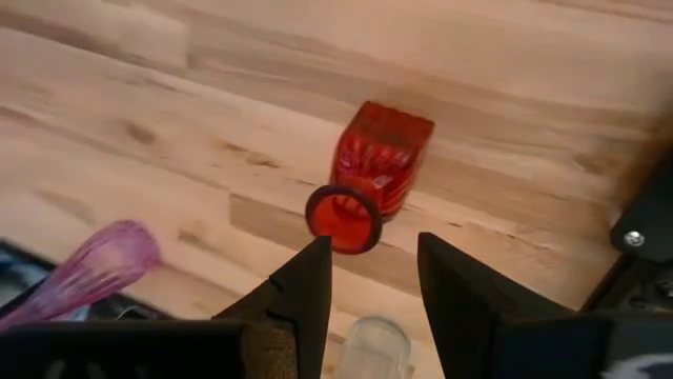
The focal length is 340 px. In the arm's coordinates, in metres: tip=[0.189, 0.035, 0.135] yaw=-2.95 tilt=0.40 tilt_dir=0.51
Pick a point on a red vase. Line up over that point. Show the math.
Red vase: pixel (359, 201)
Going straight down, the gripper lands at: (440, 124)
Error right in the picture ≈ -0.020 m
Error up in the picture ≈ -0.007 m
Picture right, in the arm's axes = (cos(yaw), sin(yaw)) = (cos(-2.95), sin(-2.95)) = (-0.982, -0.190)
Picture up, in the arm's axes = (-sin(yaw), cos(yaw)) = (0.190, -0.982)
Move = error right * picture right + error up * picture up = -0.020 * (-0.982, -0.190) + (-0.007) * (0.190, -0.982) = (0.018, 0.011) m
Target = tip + move = (0.189, 0.035) + (0.018, 0.011) = (0.207, 0.046) m
Length of the move = sqrt(0.018^2 + 0.011^2) = 0.021 m
Lined up before the move (within 0.02 m)? 0.021 >= 0.02, so no
